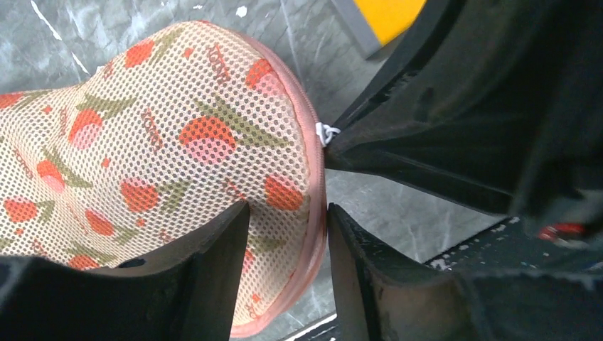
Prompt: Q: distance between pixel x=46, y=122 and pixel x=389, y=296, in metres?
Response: approx 0.221 m

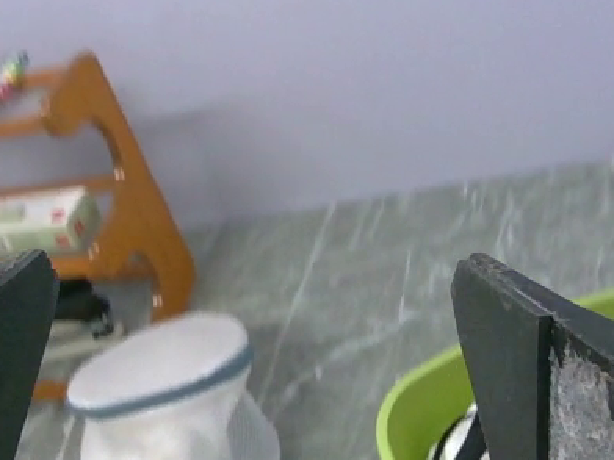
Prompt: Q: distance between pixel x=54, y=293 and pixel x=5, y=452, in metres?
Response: approx 0.037 m

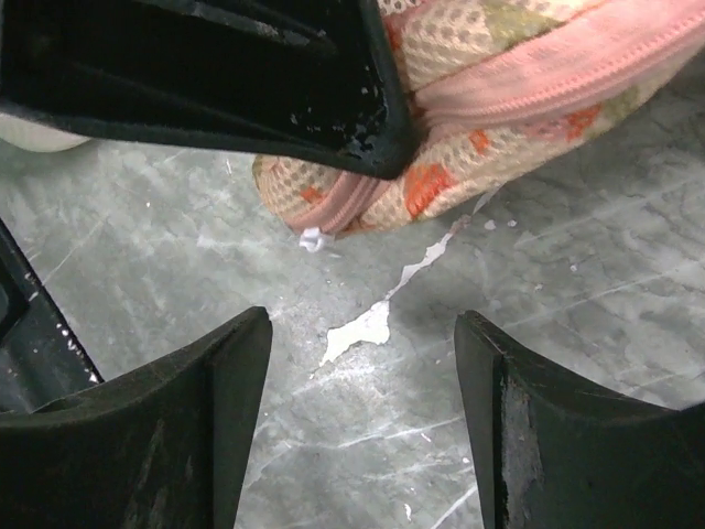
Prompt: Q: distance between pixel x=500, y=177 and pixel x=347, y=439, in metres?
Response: approx 0.144 m

